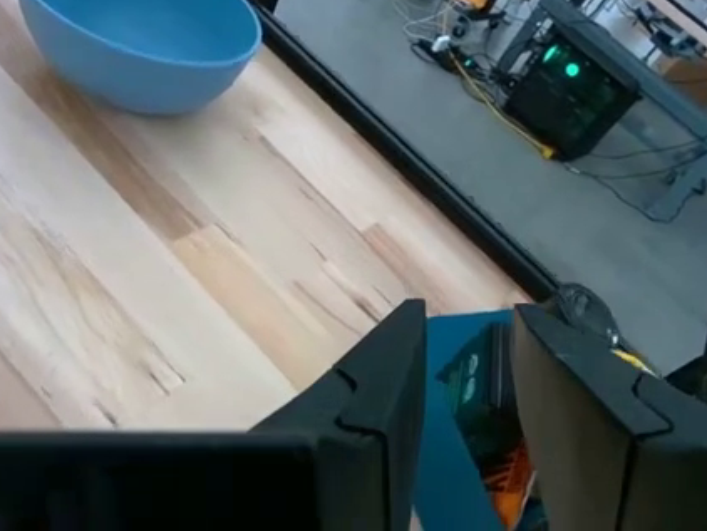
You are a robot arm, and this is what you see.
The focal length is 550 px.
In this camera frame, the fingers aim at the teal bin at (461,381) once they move down.
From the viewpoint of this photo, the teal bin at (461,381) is 302 mm away.
